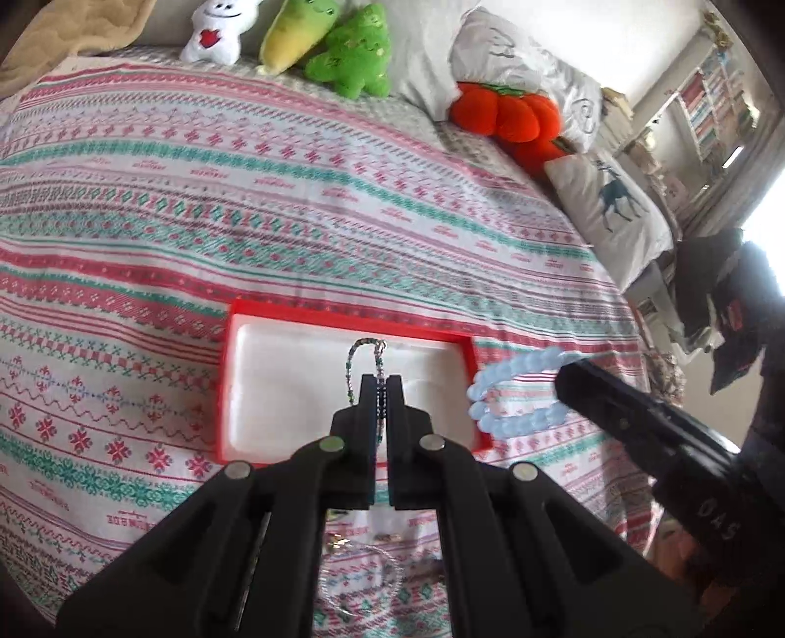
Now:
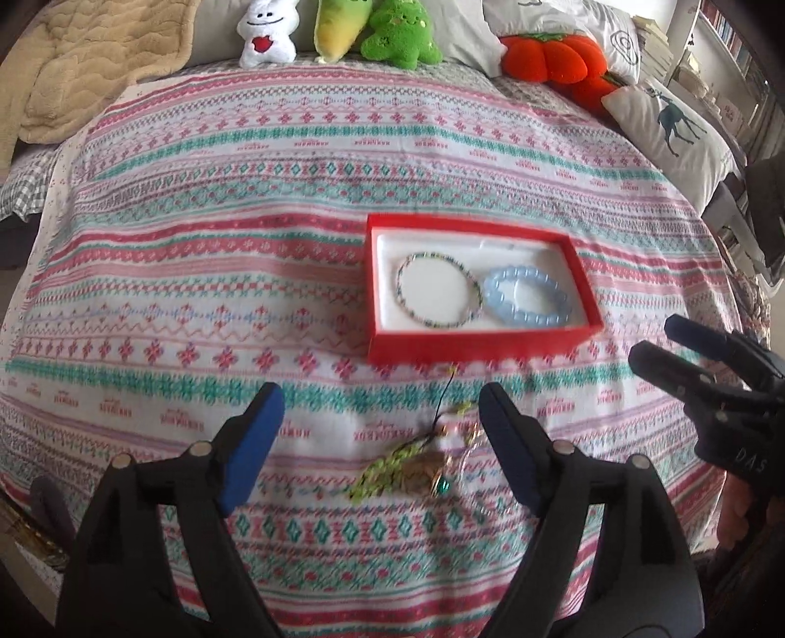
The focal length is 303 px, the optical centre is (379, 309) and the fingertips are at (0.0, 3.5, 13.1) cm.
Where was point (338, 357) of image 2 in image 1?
[192, 453]
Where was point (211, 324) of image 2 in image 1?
[67, 397]
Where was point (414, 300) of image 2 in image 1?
[276, 409]
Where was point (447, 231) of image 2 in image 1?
[325, 326]
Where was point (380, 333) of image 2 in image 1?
[227, 452]
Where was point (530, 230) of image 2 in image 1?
[427, 327]
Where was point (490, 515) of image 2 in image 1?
[356, 615]
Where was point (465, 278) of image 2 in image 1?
[339, 383]
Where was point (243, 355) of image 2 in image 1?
[95, 440]
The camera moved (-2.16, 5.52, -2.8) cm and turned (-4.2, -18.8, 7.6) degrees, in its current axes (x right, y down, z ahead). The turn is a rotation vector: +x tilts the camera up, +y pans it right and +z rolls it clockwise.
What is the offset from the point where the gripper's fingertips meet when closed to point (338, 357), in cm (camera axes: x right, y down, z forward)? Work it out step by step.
In image 1: (192, 453)
Lens distortion: too large to triangulate
Depth by eye ≈ 20.7 cm
Right of the camera = (x - centre x) · depth / focal length = (338 - 379) · 20.7 / 303 = -2.8 cm
Down from the camera = (y - centre y) · depth / focal length = (357 - 309) · 20.7 / 303 = 3.3 cm
From the fingertips = (right, down, depth) - fingertips = (-2.8, 3.3, 20.7) - (0.0, 3.5, 13.1) = (-2.8, -0.2, 7.6) cm
Would the fingertips close on that exact spot? no
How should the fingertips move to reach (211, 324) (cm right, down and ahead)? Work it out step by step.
In image 1: (67, 397)
Lens distortion: too large to triangulate
Depth by eye ≈ 18.9 cm
Right of the camera ≈ -11.8 cm
Down from the camera ≈ 1.0 cm
From the fingertips = (right, down, depth) - fingertips = (-11.8, 1.0, 18.9) - (0.0, 3.5, 13.1) = (-11.8, -2.5, 5.8) cm
Would the fingertips close on that exact spot? no
